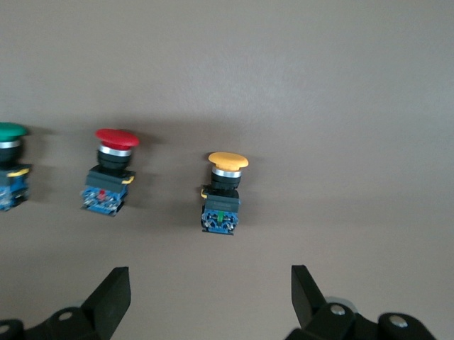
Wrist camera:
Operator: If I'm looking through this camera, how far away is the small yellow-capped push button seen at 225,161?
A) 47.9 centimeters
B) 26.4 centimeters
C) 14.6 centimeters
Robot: B
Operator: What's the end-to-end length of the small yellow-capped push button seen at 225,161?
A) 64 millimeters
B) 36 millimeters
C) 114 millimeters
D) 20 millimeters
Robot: B
